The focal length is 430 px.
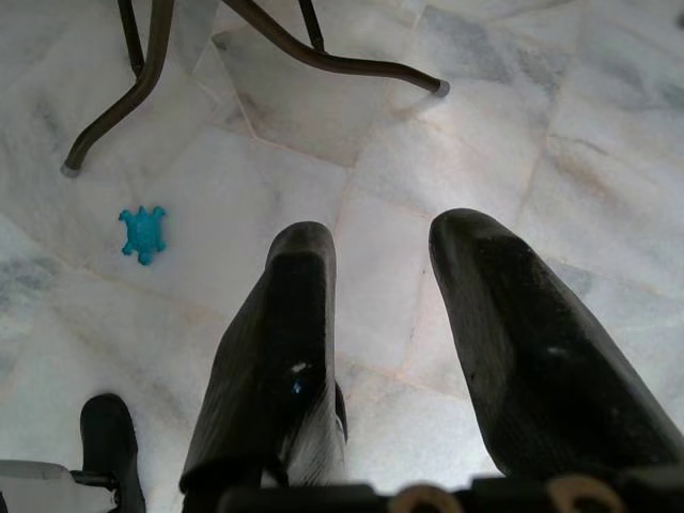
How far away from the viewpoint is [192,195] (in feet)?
2.27

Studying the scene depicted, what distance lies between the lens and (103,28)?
0.79 metres

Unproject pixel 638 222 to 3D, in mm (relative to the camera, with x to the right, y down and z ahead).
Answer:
(483, -51, 689)

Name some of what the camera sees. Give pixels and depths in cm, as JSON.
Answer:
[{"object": "small blue turtle toy", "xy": [142, 231], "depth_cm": 66.5}, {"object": "tiled floor", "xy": [514, 128], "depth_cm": 71.8}]

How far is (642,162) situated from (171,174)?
78.0 cm

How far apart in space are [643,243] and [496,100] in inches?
13.05

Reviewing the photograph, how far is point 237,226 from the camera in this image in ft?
2.24

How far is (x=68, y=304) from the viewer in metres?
0.66

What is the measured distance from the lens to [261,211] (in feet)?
2.26

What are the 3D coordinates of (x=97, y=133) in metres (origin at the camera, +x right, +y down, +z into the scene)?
(-0.348, -0.174, 0.615)

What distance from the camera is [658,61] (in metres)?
0.76

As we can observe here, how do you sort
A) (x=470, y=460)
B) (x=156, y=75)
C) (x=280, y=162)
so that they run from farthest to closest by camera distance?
(x=280, y=162) > (x=470, y=460) > (x=156, y=75)

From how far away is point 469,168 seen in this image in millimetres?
703

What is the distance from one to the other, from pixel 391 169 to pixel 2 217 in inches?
24.97

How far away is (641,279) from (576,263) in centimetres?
10.5

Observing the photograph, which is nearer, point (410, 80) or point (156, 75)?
point (156, 75)

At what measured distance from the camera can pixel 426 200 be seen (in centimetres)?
69.1

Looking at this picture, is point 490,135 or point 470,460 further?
point 490,135
